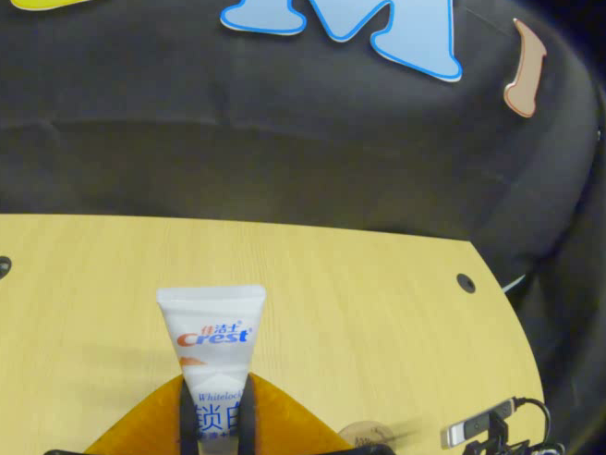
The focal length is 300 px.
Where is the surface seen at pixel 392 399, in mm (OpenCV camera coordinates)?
(142, 252, 331)

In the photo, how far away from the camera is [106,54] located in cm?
30.1

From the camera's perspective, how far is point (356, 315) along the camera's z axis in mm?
442

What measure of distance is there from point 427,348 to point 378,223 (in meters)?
0.319

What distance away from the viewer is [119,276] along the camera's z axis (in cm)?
37.3

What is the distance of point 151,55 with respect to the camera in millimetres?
328

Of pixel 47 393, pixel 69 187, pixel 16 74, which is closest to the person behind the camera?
pixel 47 393

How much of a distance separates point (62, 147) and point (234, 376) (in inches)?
20.37

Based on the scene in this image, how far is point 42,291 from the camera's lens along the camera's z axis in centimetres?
29.6

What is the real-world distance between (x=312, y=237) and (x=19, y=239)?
0.568 meters

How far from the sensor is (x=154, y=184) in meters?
0.467

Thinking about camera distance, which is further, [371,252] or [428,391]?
[371,252]

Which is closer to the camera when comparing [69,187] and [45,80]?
[45,80]

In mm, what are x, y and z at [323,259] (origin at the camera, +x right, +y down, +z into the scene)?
(39, 64, 533)

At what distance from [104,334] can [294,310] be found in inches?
10.62

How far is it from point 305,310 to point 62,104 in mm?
543

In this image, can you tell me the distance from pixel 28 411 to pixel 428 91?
79.7cm

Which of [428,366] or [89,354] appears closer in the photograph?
[89,354]

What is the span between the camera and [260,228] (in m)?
0.557

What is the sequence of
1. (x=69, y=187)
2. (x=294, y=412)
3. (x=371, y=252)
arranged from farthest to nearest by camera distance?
(x=371, y=252) → (x=69, y=187) → (x=294, y=412)

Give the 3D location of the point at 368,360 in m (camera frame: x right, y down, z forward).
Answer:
(0.105, 0.205, 0.378)

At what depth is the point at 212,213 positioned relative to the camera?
0.537 metres

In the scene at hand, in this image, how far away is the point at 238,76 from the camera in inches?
15.22
